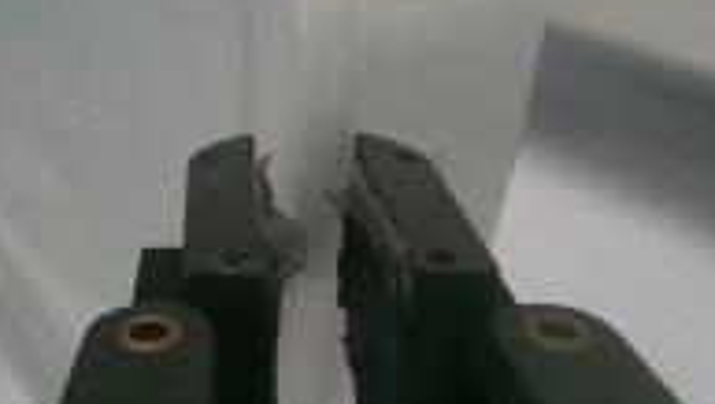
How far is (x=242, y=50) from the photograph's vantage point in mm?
111

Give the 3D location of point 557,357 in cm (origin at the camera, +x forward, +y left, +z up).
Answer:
(7.0, -1.6, -1.3)

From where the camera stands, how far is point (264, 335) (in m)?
0.08

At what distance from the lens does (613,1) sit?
30.2 centimetres

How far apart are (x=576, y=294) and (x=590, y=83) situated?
0.285 ft

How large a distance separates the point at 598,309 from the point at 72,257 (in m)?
0.15

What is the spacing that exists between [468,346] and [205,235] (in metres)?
0.03

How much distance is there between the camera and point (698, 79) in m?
0.28

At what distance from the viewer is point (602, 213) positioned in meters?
0.27

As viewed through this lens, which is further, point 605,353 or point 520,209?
point 520,209

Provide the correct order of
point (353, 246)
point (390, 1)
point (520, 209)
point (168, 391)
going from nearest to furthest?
point (168, 391) → point (353, 246) → point (390, 1) → point (520, 209)

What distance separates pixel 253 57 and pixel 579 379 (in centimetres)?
6.1

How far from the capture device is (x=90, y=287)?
182mm

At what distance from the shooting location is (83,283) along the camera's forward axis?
183 mm

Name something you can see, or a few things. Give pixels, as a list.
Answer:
- container [157, 27]

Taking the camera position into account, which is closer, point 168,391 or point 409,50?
point 168,391

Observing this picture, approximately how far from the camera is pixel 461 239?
0.08 metres

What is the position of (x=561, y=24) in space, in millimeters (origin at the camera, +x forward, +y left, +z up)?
(303, -72, 65)
